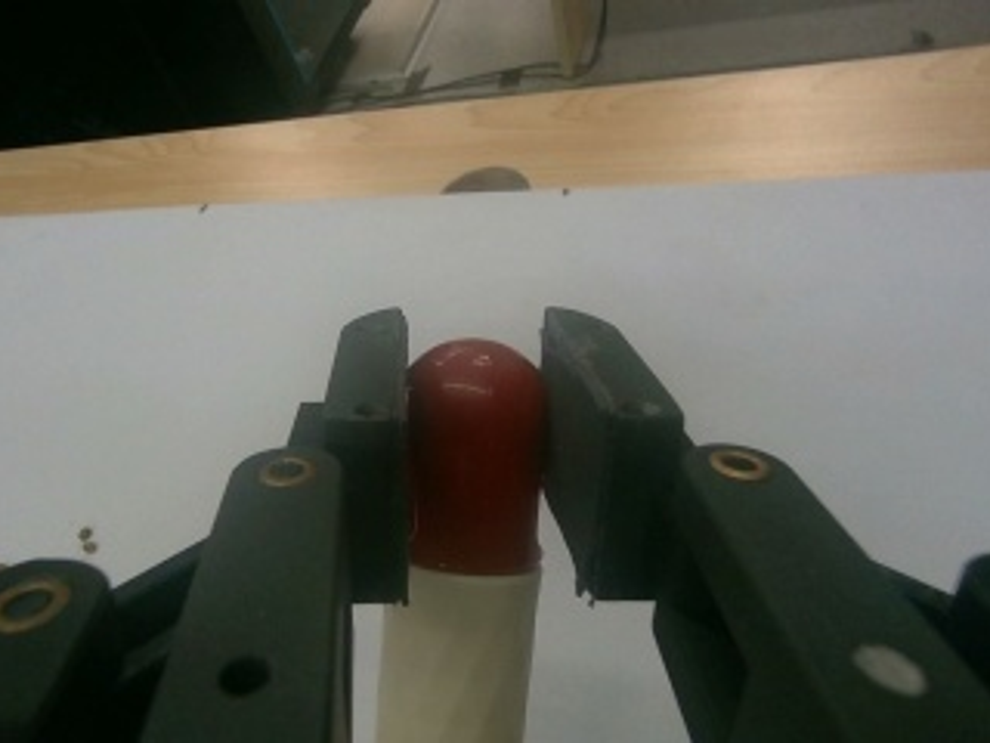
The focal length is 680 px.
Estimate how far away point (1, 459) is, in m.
0.307
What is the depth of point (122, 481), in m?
0.275
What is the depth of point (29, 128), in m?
1.167
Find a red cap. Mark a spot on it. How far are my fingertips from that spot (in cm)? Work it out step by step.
Where the fingertips would meet: at (479, 410), depth ≈ 11.2 cm
Red cap: at (474, 382), depth ≈ 9.1 cm
Ahead = object depth - fingertip depth = 9.1 - 11.2 = -2.1 cm
Right of the fingertips ≈ -0.2 cm
Down from the fingertips ≈ -0.5 cm
Straight-line distance = √(ahead² + right² + down²) = √((-2.1)² + (-0.2)² + (-0.5)²) = 2.2 cm
